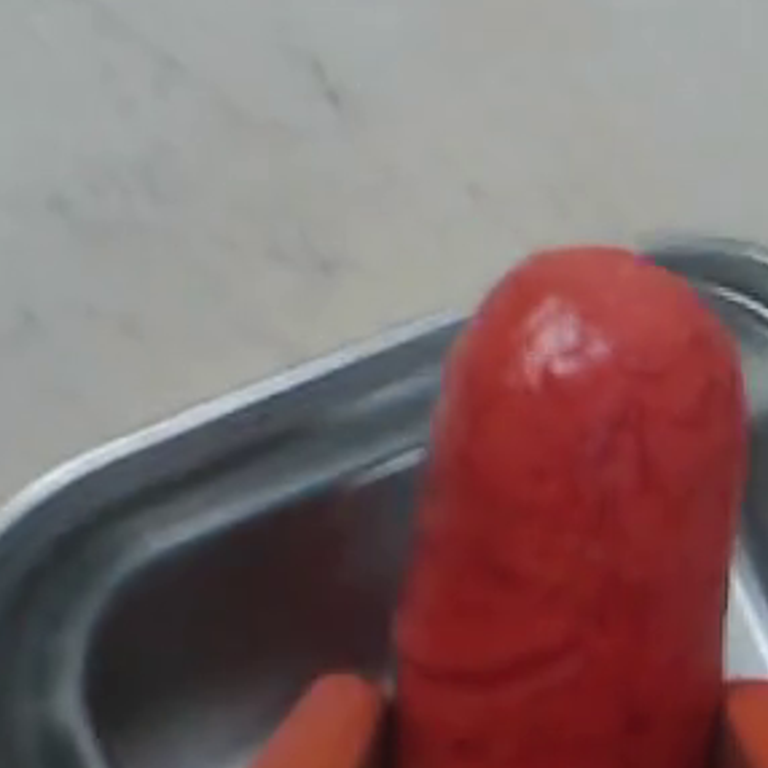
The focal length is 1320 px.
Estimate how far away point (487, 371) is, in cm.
10.5
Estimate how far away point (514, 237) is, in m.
0.251
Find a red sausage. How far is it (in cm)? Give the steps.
Location: (559, 627)
Edge pixels: (397, 679), (719, 699)
Span in the image = sqrt((719 - 397)^2 + (699 - 679)^2) = 323 px
True span: about 2.7 cm
Depth = focal length * true span / span in the image = 1320 * 2.7 / 323 = 11.0 cm
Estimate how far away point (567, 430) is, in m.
0.102
